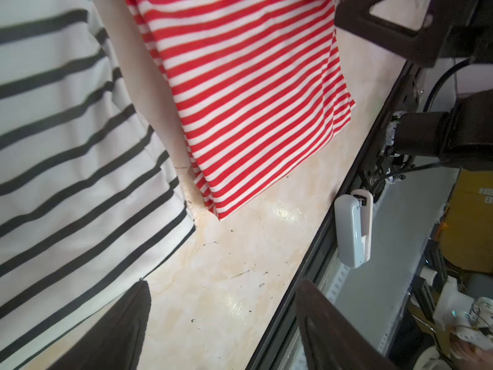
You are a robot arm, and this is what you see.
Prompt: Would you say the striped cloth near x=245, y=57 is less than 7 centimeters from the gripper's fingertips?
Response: No.

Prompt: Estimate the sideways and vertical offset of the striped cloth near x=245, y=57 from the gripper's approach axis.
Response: Right by 2.1 centimeters and up by 9.5 centimeters.

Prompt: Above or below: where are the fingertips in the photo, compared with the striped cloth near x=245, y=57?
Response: Below.

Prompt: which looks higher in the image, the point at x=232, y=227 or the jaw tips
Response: The point at x=232, y=227.

